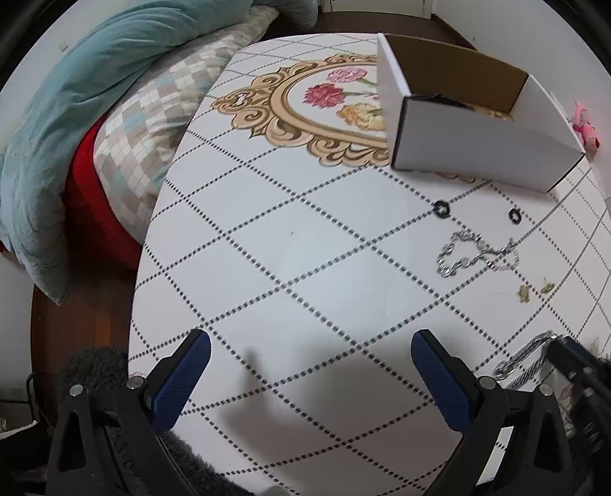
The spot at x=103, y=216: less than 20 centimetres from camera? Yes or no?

no

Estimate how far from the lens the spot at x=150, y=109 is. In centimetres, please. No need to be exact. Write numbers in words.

twenty-four centimetres

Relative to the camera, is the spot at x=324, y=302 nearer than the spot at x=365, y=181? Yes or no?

yes

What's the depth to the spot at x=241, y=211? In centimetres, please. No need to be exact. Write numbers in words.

eighteen centimetres

